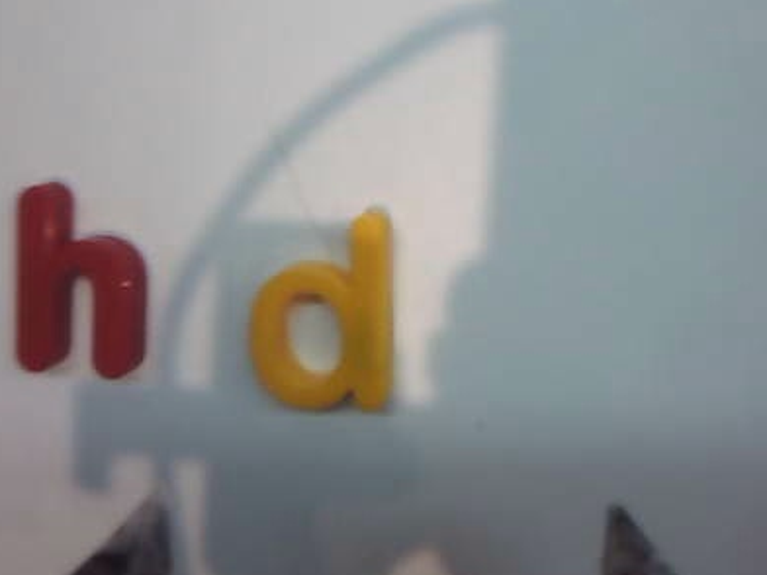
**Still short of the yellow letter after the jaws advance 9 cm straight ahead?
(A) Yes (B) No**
(B) No

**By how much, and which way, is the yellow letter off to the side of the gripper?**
1.0 cm to the left

